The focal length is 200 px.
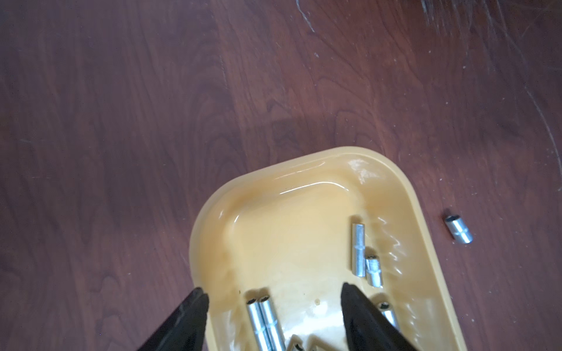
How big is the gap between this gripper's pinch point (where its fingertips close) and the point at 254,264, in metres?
0.105

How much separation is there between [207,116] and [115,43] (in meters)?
0.127

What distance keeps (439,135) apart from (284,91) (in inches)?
6.96

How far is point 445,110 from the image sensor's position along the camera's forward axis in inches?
8.67

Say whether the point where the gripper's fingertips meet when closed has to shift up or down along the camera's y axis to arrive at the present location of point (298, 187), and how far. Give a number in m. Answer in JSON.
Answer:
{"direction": "up", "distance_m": 0.040}

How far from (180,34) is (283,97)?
13.2 cm

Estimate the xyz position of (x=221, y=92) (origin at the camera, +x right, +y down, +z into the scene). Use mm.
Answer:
(-62, -87, 214)

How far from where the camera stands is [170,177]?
7.98 inches

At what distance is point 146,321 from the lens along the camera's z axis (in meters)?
0.188

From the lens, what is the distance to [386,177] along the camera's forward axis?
0.157m

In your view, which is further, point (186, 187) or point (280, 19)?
point (280, 19)

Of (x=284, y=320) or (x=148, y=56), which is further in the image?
(x=148, y=56)

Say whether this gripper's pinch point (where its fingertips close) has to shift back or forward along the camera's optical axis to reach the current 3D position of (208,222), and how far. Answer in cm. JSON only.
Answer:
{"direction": "forward", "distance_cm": 4.5}

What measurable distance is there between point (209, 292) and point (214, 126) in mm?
147

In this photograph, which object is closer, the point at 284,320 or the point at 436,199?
the point at 284,320

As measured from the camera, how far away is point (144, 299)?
0.623 ft

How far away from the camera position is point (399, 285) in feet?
0.627

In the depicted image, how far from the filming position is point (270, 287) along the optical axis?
0.627 ft

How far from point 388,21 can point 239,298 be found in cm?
32.7

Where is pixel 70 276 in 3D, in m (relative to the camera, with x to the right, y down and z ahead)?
(-0.201, 0.090, 0.189)

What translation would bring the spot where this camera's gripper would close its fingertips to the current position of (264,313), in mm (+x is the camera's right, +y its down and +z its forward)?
(-13, 67, 86)

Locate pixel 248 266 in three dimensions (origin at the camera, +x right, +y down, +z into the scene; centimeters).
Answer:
(-2.9, 8.2, 19.3)

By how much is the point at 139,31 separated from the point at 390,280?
363mm

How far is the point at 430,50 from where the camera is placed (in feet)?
0.743

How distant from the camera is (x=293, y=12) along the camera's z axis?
8.92 inches
